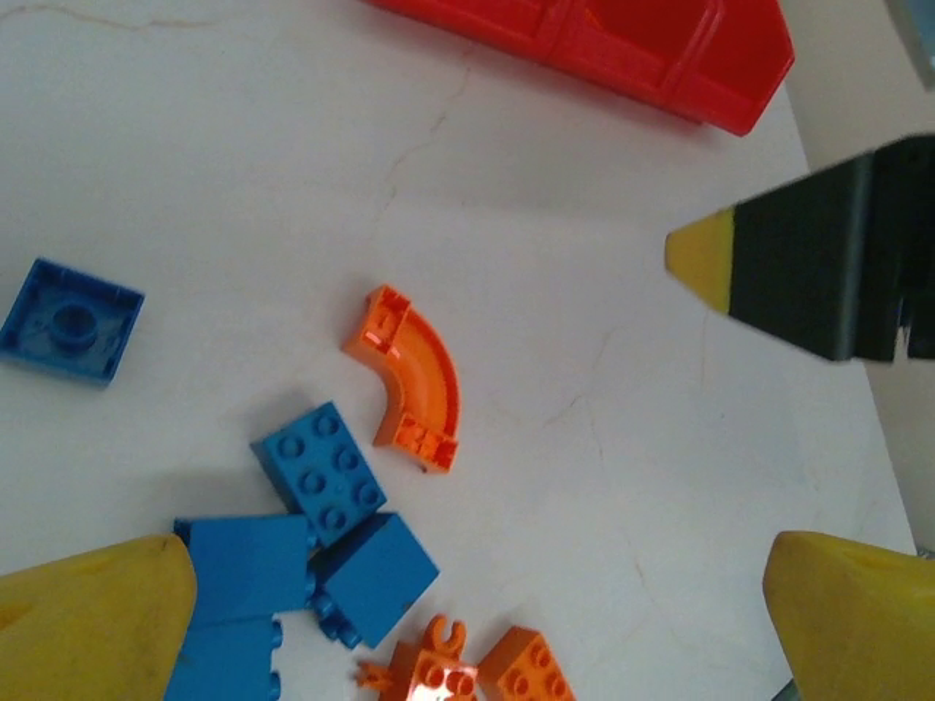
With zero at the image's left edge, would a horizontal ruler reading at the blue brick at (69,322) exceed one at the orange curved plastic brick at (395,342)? no
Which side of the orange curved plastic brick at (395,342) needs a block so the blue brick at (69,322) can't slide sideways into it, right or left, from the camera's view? left
